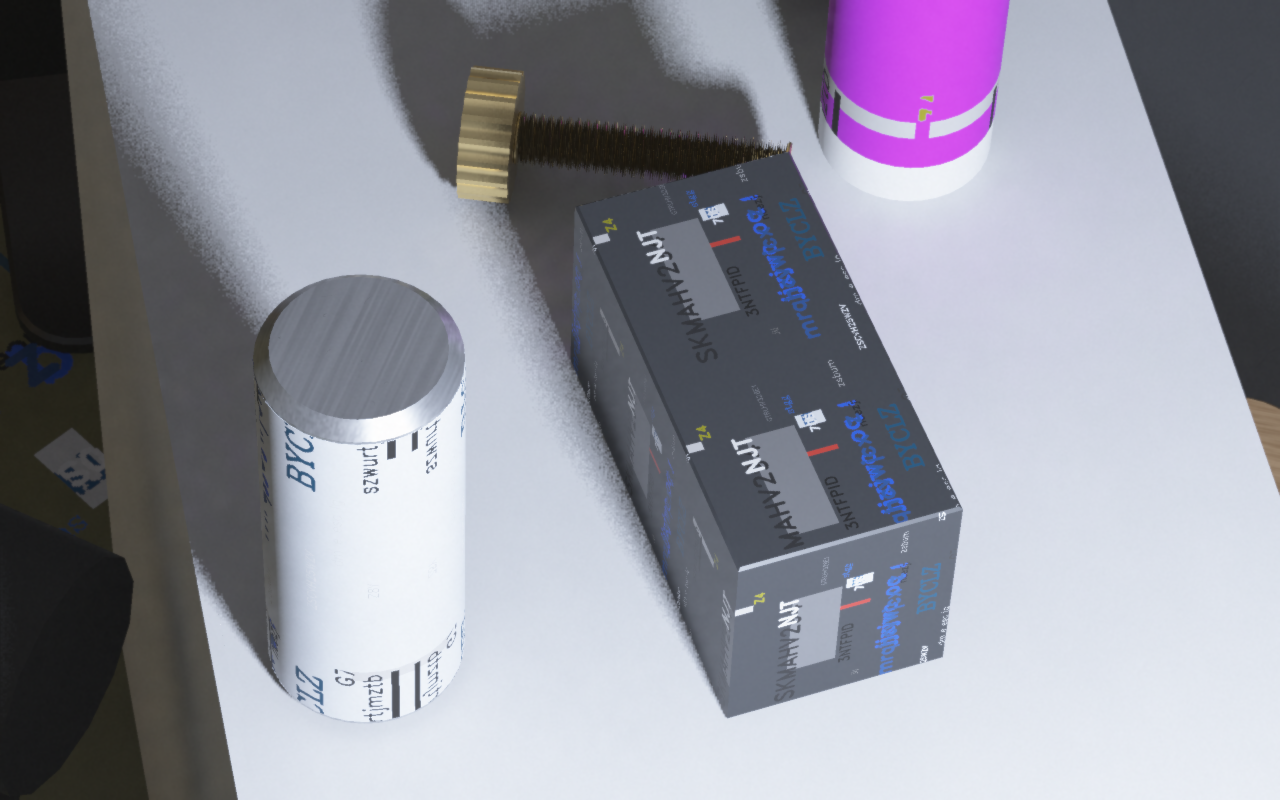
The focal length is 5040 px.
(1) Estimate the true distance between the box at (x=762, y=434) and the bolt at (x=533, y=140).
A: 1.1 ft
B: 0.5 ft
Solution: B: 0.5 ft
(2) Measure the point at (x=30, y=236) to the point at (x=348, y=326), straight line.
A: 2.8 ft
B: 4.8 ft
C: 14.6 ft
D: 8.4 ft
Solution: A: 2.8 ft
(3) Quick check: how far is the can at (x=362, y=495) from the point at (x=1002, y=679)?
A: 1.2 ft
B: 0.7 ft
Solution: B: 0.7 ft
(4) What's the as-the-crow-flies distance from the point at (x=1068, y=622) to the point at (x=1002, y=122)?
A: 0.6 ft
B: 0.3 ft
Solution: A: 0.6 ft
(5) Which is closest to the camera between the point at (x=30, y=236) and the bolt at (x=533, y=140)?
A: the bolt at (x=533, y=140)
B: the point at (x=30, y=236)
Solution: A: the bolt at (x=533, y=140)
